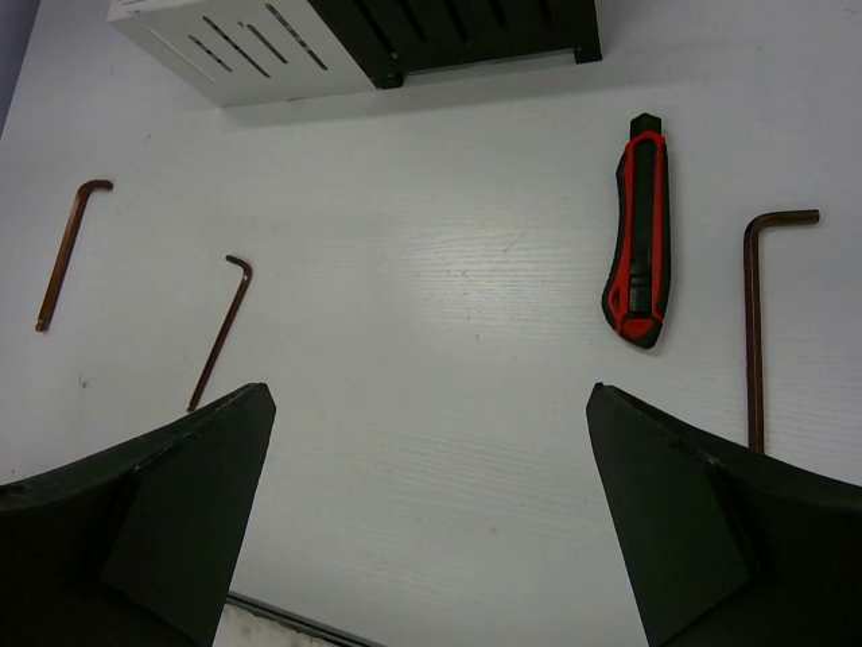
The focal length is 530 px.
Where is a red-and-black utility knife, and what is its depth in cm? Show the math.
Location: (639, 282)
Edges: (618, 228), (669, 233)
Apparent span = sqrt((669 - 618)^2 + (233 - 228)^2) = 51 px
Real span ≈ 3.1 cm
Distance from the camera = focal length * real span / apparent span = 530 * 3.1 / 51 = 32.2 cm
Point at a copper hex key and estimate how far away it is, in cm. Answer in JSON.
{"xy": [232, 259], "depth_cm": 48.9}
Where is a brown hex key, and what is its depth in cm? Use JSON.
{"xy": [783, 219], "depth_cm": 32.0}
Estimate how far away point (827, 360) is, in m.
0.300
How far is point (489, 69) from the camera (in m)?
0.428
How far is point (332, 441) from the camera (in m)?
0.412
